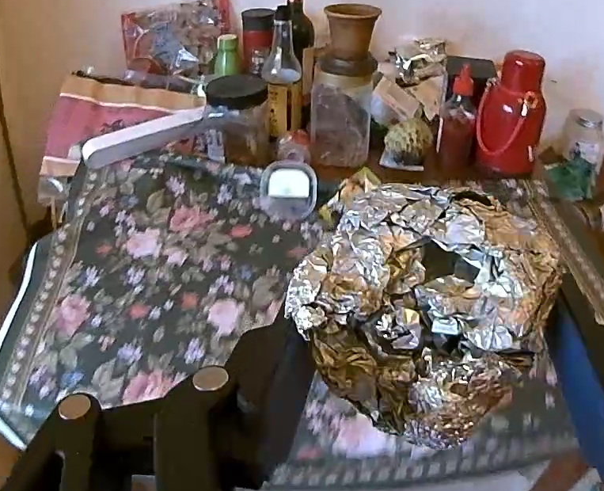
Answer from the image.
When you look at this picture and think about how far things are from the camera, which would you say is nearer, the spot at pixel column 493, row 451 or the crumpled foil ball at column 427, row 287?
the crumpled foil ball at column 427, row 287
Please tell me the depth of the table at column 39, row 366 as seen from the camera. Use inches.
18.4 inches
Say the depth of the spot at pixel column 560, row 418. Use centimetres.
39.6 centimetres
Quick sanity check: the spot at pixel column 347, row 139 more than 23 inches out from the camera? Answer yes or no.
yes
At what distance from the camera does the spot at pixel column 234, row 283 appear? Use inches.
22.1 inches
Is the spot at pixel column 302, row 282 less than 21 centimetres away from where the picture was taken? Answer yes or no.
yes
